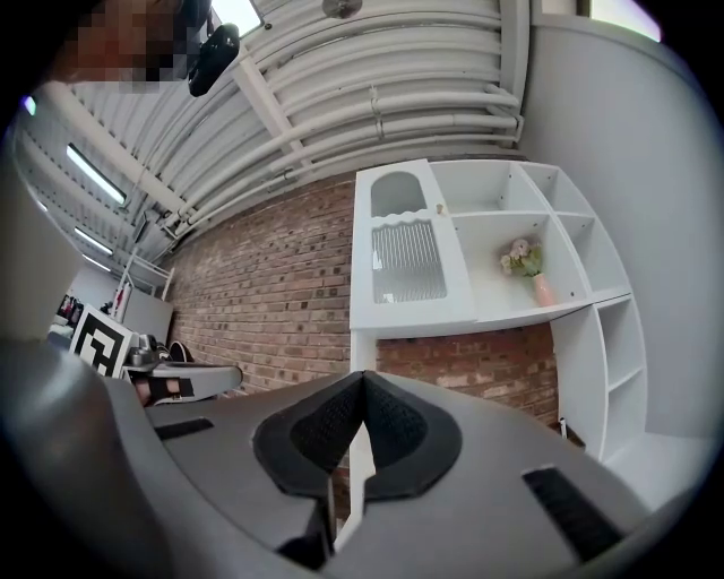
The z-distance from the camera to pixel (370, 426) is 3.7 in.
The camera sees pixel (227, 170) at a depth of 40.9 in.
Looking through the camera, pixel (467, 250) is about 24.3 in away.
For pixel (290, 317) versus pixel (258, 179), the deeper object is pixel (258, 179).
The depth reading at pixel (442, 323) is 14.6 in.
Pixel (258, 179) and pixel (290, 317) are 49.5 in apart.
